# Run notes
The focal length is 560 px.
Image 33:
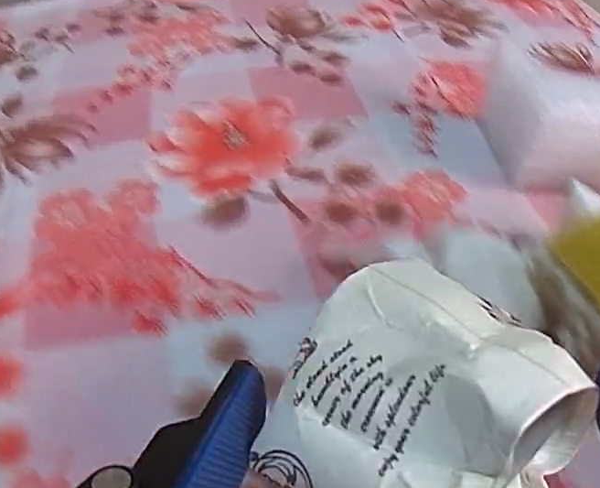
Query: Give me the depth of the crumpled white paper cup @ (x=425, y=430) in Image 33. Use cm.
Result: 10.3
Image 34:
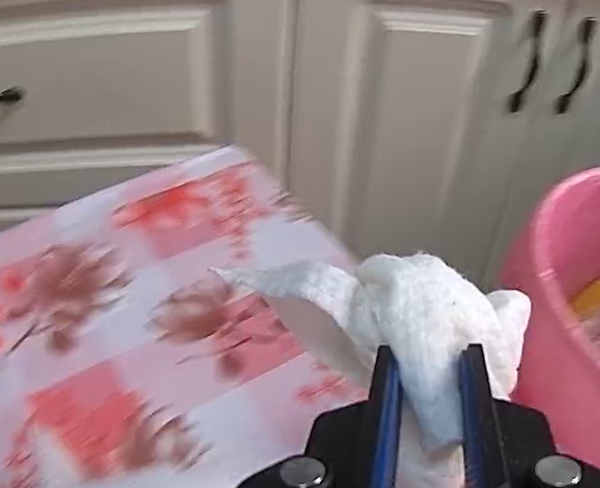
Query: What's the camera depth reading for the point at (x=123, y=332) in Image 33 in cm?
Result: 20.1
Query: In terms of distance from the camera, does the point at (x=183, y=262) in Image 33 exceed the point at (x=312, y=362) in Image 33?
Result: Yes.
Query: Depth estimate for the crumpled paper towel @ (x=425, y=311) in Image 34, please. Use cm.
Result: 13.0
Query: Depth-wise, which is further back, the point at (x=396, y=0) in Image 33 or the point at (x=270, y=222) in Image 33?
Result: point at (x=396, y=0) in Image 33
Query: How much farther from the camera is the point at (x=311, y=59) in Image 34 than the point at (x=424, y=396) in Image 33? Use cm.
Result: 47.1
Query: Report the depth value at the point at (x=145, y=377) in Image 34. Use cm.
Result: 31.0
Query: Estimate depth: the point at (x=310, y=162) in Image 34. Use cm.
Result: 66.9
